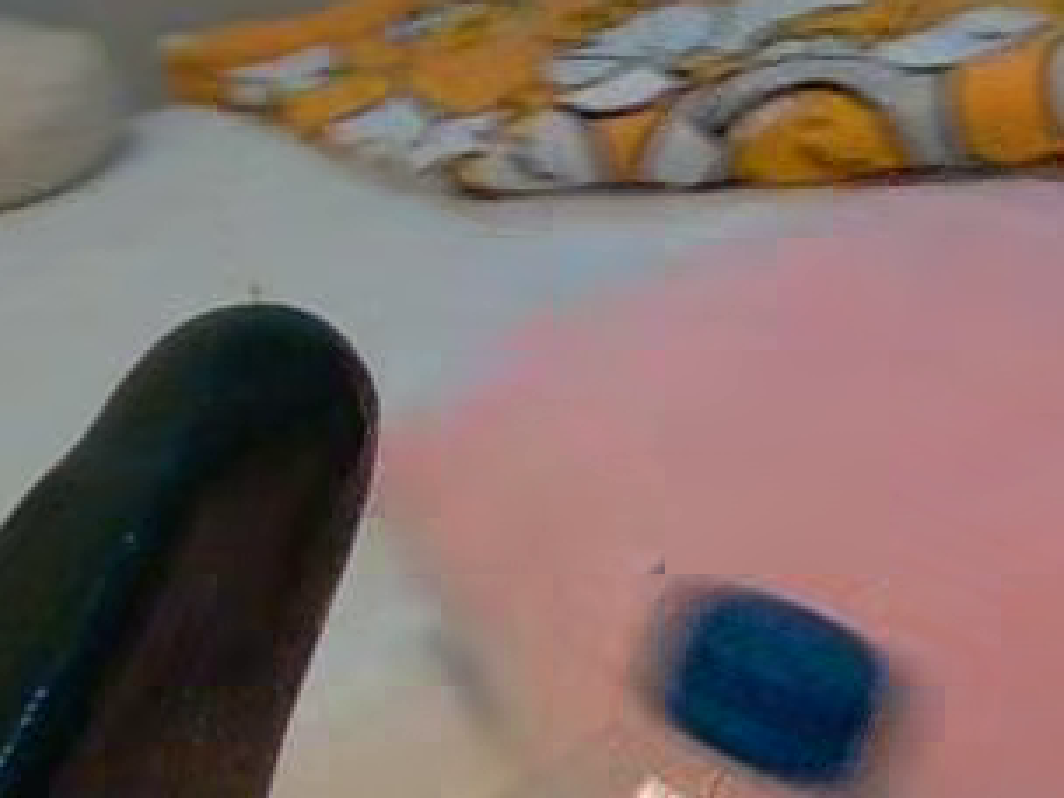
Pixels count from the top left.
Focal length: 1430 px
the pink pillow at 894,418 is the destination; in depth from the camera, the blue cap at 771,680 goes farther
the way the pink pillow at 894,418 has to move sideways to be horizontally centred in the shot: left.
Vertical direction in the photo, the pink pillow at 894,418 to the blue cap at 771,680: down.
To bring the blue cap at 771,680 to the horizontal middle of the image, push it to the left.
